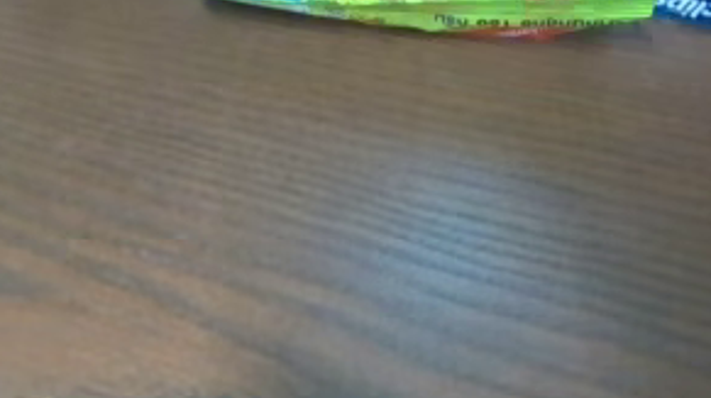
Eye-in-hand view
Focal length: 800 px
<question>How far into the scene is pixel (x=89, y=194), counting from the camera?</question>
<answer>About 22.6 centimeters from the camera.</answer>
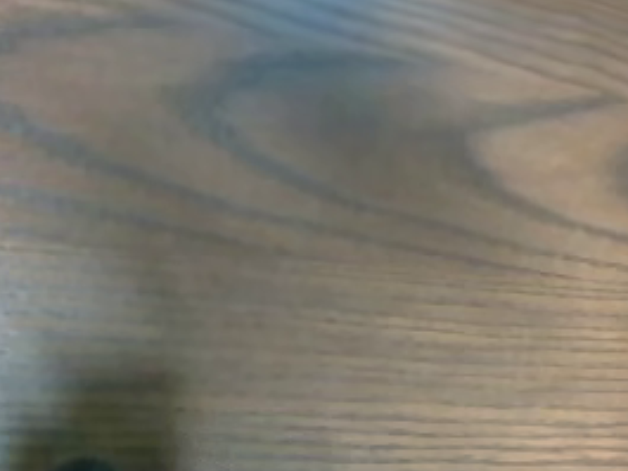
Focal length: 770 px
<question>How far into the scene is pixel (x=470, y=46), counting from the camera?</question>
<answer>About 36.0 centimeters from the camera.</answer>
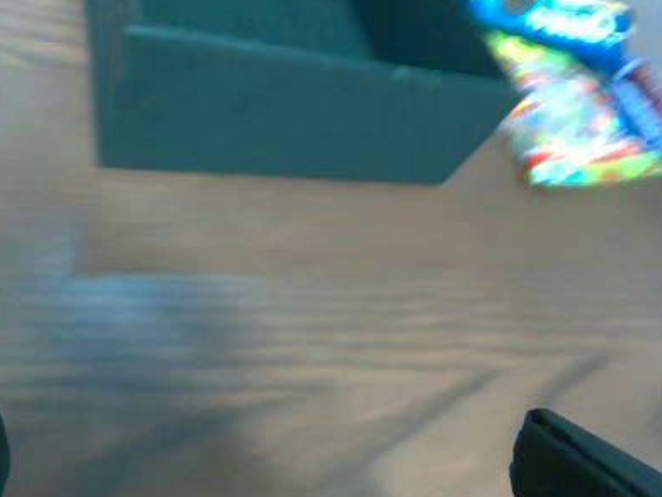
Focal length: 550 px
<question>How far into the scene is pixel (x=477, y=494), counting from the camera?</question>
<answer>About 24.3 centimeters from the camera.</answer>
